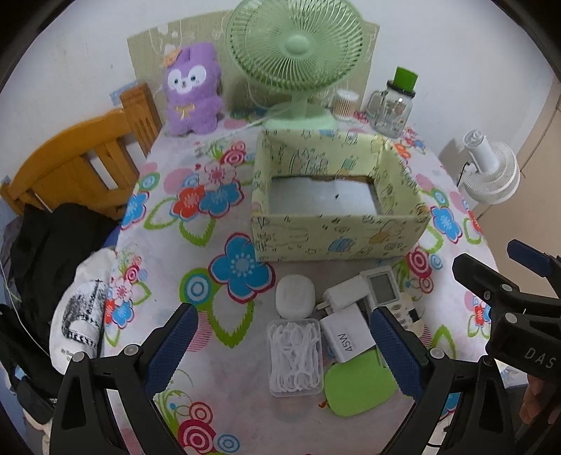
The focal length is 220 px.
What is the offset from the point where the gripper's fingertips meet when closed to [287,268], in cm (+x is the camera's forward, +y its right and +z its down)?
(14.4, 0.7, -0.4)

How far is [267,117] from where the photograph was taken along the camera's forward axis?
424 mm

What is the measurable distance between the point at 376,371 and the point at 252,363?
14.6 centimetres

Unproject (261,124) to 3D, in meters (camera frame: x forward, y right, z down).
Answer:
(0.442, -0.050, -0.278)

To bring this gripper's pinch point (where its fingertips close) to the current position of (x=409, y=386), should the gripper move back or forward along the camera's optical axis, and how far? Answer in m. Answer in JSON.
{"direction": "back", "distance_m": 0.070}

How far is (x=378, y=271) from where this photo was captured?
0.804 ft

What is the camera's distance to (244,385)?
0.667 feet

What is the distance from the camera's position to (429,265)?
28.1 cm

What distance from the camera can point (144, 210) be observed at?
0.32 metres

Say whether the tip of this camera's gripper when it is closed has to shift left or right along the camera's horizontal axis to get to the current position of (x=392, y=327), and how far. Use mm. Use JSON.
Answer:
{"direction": "right", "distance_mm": 52}

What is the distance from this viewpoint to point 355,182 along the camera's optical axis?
34.3 cm

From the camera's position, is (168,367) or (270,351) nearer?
(168,367)

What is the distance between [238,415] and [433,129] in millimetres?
946

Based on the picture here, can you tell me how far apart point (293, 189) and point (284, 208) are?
0.04 meters

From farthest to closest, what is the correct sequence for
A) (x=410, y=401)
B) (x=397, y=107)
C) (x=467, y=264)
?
(x=397, y=107) → (x=410, y=401) → (x=467, y=264)

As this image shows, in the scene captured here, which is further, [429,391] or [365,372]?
[365,372]

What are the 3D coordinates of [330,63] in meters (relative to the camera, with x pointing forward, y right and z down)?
(0.235, 0.072, -0.274)

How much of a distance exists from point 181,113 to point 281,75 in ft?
0.79

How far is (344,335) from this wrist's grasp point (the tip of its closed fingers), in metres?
0.12

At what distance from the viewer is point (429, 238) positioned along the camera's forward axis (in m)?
0.31

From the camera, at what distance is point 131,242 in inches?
11.23

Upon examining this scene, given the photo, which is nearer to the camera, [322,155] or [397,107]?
[322,155]

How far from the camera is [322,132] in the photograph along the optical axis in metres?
0.27

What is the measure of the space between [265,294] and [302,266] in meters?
0.06

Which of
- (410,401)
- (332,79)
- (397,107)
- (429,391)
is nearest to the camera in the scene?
(429,391)

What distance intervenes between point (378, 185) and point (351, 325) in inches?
8.59

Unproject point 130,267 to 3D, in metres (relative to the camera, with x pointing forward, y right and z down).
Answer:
(0.263, -0.228, 0.035)
